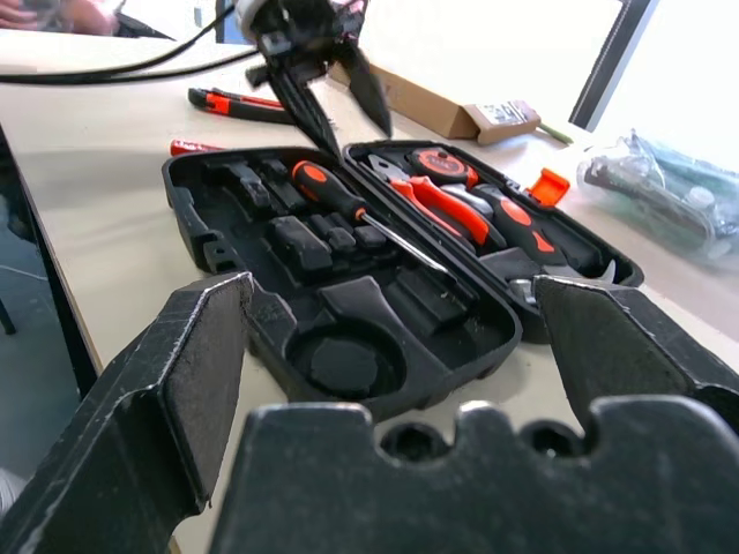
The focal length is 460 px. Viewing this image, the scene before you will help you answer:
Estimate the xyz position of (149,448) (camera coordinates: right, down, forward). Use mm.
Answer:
(-27, 22, 58)

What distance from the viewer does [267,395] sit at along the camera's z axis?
0.211 m

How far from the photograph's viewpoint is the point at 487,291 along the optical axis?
272mm

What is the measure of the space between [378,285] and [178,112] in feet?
1.018

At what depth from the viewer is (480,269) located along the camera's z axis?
29.1cm

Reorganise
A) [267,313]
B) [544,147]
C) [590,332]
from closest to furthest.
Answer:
1. [590,332]
2. [267,313]
3. [544,147]

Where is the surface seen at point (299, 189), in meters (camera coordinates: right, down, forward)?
(-0.048, -0.065, 0.348)

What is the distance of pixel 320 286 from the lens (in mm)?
275

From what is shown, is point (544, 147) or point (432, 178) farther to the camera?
point (544, 147)

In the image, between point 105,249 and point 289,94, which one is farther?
point 289,94

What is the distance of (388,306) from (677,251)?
36.4 cm

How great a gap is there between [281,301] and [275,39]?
184 mm

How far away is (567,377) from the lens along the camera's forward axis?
8.7 centimetres

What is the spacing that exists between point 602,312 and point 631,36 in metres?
1.283

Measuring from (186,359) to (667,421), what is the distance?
0.196ft

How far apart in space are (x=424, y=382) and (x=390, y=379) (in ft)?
0.055

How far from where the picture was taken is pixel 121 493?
0.180 ft

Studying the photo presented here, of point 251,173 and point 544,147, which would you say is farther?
point 544,147

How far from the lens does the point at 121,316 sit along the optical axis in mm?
216

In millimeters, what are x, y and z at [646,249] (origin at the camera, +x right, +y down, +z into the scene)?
(277, -25, 441)

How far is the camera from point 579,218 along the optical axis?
1.545 feet

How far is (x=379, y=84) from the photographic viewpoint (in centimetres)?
34.0

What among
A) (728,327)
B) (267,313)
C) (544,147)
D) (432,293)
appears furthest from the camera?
(544,147)
